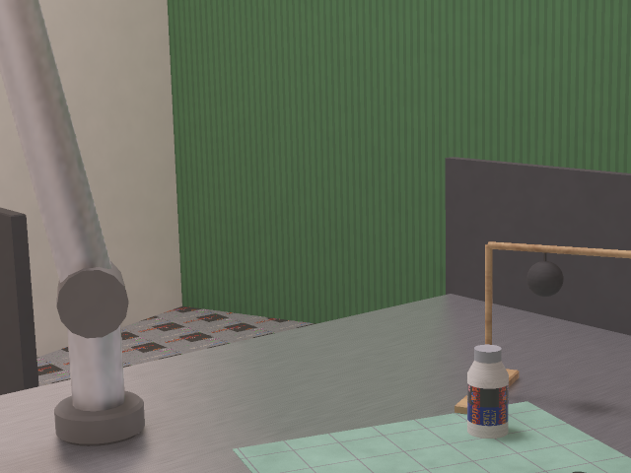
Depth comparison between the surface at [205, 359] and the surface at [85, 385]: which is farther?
The surface at [205, 359] sits farther back.
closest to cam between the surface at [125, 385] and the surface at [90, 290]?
The surface at [90, 290] is closer.
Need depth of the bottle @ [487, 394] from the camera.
Approximately 119 centimetres.
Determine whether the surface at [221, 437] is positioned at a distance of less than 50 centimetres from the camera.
no
